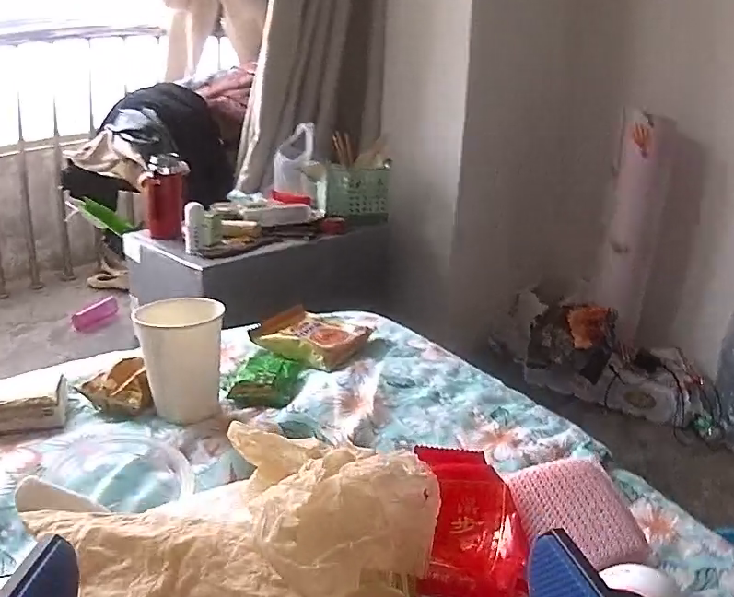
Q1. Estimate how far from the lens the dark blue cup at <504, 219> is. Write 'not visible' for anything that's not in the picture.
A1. not visible

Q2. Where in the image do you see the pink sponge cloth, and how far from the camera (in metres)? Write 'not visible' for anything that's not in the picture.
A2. <584, 503>, 0.30 meters

